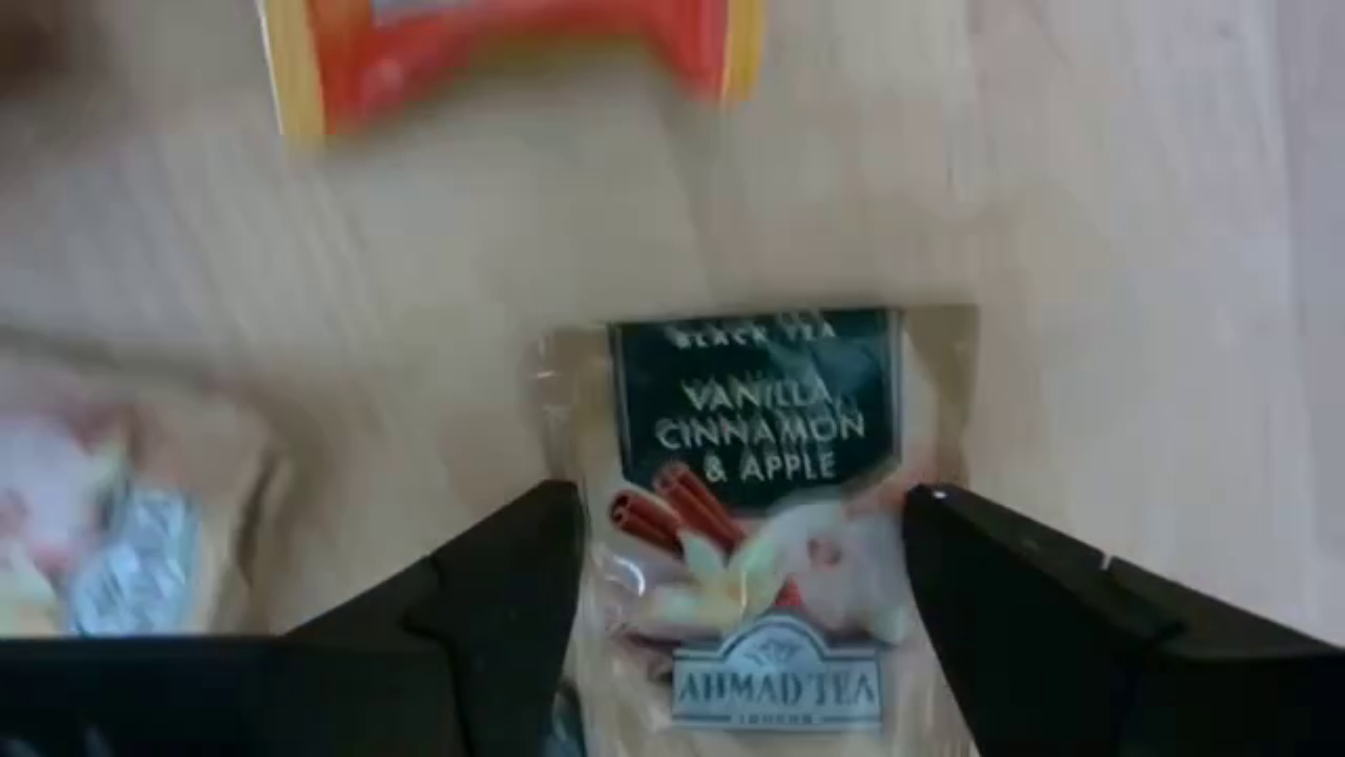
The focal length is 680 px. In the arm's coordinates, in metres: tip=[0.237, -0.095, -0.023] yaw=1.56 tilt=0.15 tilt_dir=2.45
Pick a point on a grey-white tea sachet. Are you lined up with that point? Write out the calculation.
Grey-white tea sachet: pixel (761, 524)
Going straight down, the gripper lands at: (744, 495)
Offset right in the image ≈ 0.000 m
Offset up in the image ≈ 0.000 m
Image right, in the arm's axes = (cos(yaw), sin(yaw)) = (cos(1.56), sin(1.56)) = (0.011, 1.000)
Image up, in the arm's axes = (-sin(yaw), cos(yaw)) = (-1.000, 0.011)
Move = offset right * image right + offset up * image up = 0.000 * (0.011, 1.000) + 0.000 * (-1.000, 0.011) = (0.000, 0.000) m
New position = tip + move = (0.237, -0.095) + (0.000, 0.000) = (0.237, -0.095) m
Length of the move = sqrt(0.000^2 + 0.000^2) = 0.000 m
Lined up (within 0.02 m)? 0.000 < 0.02, so yes
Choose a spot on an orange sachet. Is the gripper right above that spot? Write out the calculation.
Orange sachet: pixel (421, 38)
Going straight down, the gripper lands at: (744, 495)
Offset right in the image ≈ -0.042 m
Offset up in the image ≈ 0.063 m
Image right, in the arm's axes = (cos(yaw), sin(yaw)) = (cos(1.56), sin(1.56)) = (0.011, 1.000)
Image up, in the arm's axes = (-sin(yaw), cos(yaw)) = (-1.000, 0.011)
Move = offset right * image right + offset up * image up = -0.042 * (0.011, 1.000) + 0.063 * (-1.000, 0.011) = (-0.063, -0.041) m
New position = tip + move = (0.237, -0.095) + (-0.063, -0.041) = (0.174, -0.136) m
Length of the move = sqrt((-0.063)^2 + (-0.041)^2) = 0.075 m
Lined up (within 0.02 m)? 0.075 >= 0.02, so no
